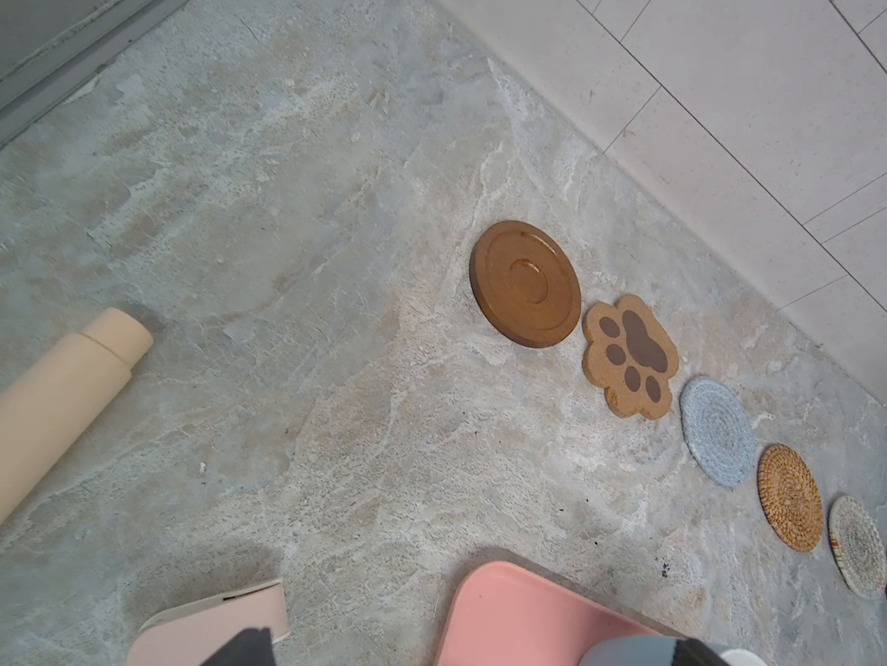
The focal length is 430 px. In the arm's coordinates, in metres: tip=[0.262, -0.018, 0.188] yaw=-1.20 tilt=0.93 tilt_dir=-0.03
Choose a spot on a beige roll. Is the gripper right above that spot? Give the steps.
Beige roll: pixel (4, 461)
Going straight down, the gripper lands at: (330, 597)
Gap right in the picture ≈ -0.144 m
Gap up in the picture ≈ 0.054 m
Picture right, in the arm's axes = (cos(yaw), sin(yaw)) = (cos(-1.20), sin(-1.20)) = (0.362, -0.932)
Picture up, in the arm's axes = (-sin(yaw), cos(yaw)) = (0.932, 0.362)
Move = gap right × picture right + gap up × picture up = -0.144 × (0.362, -0.932) + 0.054 × (0.932, 0.362) = (-0.002, 0.154) m
Target = tip + move = (0.262, -0.018) + (-0.002, 0.154) = (0.260, 0.136) m
Length of the move = √((-0.002)² + 0.154²) = 0.154 m
Lined up (within 0.02 m)? 0.154 ≥ 0.02, so no
